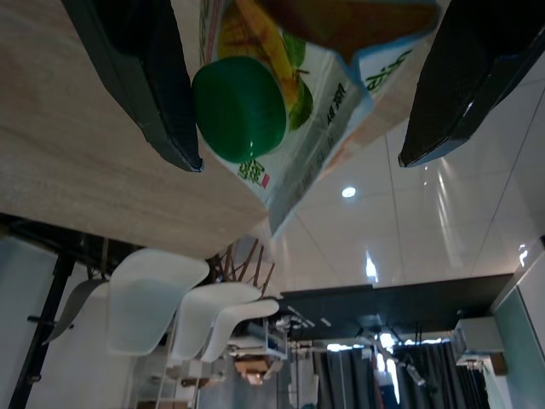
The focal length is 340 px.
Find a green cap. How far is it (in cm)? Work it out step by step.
Position in the image: (237, 94)
Endpoints: (221, 59), (257, 156)
Size in pixels = √((257 - 221)² + (156 - 59)²) = 103 px
True size ≈ 2.7 cm
Depth = focal length × true size / size in pixels = 340 × 2.7 / 103 = 8.9 cm
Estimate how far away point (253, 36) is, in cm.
9.0
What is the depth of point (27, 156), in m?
0.461
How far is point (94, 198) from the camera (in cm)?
55.1
